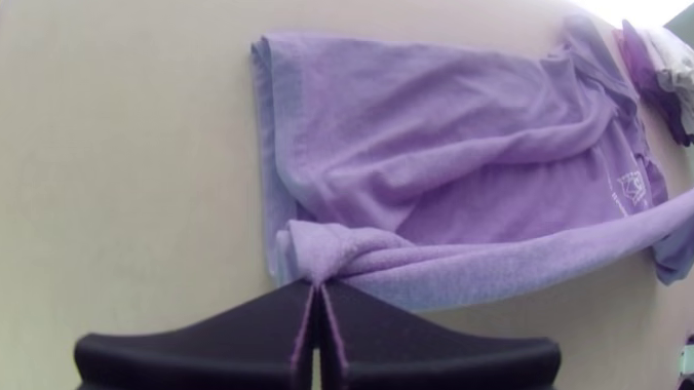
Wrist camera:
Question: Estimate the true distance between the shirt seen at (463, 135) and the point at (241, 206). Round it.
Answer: Around 7 in

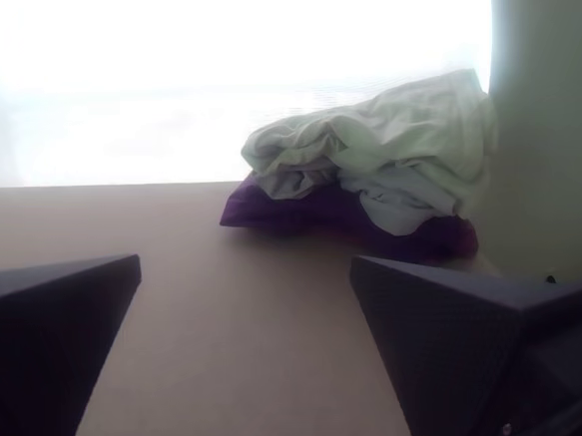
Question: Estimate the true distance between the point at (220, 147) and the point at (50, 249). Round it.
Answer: Around 17 in

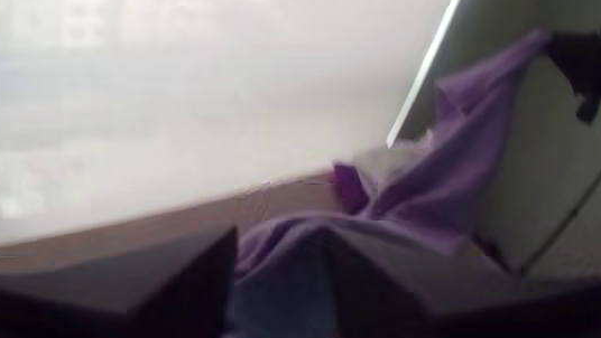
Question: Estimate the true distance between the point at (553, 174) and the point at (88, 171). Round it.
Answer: Around 77 in

